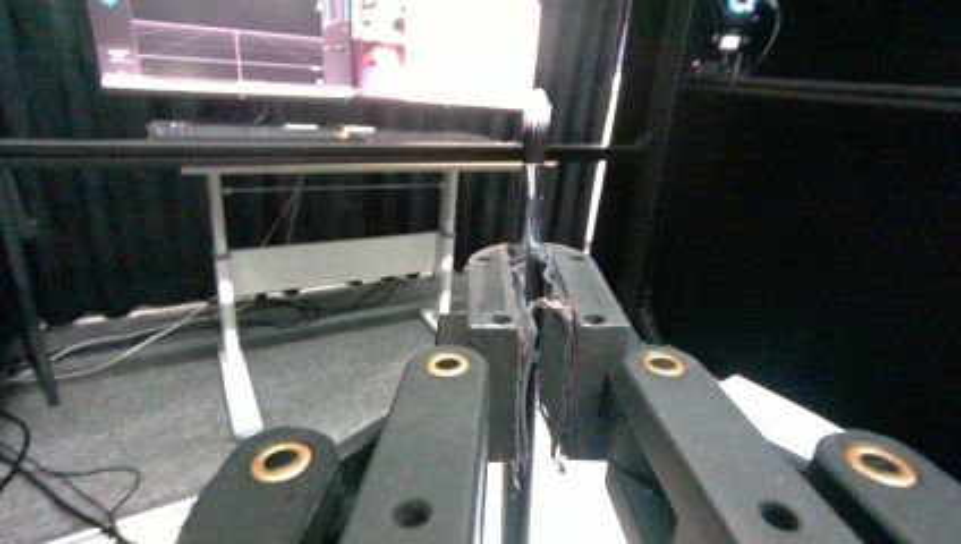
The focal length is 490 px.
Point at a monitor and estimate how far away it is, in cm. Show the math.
Pixel: (436, 51)
Endpoints: (98, 54), (536, 54)
Size in pixels = 536 - 98 = 438 px
Physical size ≈ 138.2 cm
Depth = focal length × physical size / size in pixels = 490 × 138.2 / 438 = 154.6 cm
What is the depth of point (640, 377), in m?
0.069
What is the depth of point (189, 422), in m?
1.357
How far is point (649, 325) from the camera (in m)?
1.577
